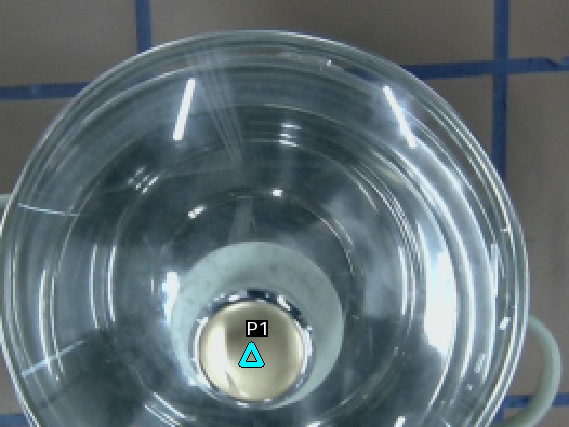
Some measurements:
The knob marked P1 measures 6.8 cm across.
